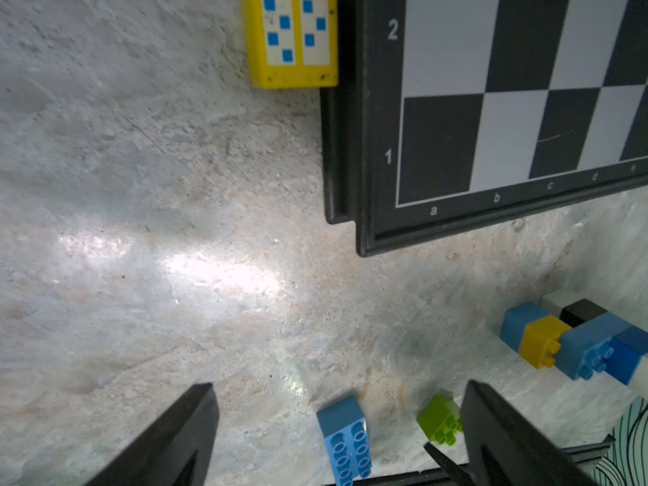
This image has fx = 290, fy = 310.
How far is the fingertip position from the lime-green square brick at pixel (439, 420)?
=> 21.4 centimetres
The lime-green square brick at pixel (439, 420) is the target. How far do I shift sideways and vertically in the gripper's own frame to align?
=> right: 9.1 centimetres, then down: 16.8 centimetres
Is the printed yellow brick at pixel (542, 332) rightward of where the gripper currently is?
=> yes
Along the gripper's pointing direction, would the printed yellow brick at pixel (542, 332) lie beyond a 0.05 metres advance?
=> yes
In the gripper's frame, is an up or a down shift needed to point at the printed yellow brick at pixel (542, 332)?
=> down
